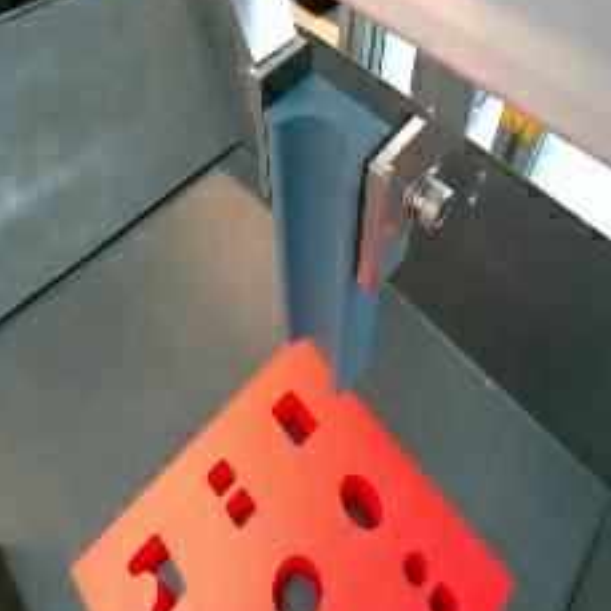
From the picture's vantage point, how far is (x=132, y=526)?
312mm

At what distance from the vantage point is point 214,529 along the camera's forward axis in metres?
0.31

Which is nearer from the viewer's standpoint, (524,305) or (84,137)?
(524,305)

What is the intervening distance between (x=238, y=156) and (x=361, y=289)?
47.5 cm

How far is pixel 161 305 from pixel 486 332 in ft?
1.13

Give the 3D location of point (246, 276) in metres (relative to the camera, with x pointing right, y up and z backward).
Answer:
(-0.068, 0.026, -0.485)

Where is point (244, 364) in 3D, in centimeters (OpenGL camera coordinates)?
(-6.3, -4.6, -43.2)

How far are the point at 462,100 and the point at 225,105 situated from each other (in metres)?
0.53

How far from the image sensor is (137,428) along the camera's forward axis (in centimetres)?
40.0

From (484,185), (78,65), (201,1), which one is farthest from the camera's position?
(201,1)

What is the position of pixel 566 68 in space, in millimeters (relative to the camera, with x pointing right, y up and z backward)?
(38, 26, -60)

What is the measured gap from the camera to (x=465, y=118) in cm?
9.7

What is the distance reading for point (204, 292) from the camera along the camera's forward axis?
47.5 centimetres

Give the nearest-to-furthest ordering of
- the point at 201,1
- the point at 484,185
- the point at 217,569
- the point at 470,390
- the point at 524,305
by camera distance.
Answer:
the point at 217,569 → the point at 484,185 → the point at 524,305 → the point at 470,390 → the point at 201,1

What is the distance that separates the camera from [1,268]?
448 mm

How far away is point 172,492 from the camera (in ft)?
1.06

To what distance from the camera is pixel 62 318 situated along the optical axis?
456 millimetres

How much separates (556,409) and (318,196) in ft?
1.13

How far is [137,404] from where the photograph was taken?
1.350ft

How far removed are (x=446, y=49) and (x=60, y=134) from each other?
20.36 inches

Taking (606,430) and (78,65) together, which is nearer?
(606,430)

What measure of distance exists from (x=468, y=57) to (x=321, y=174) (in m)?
0.07
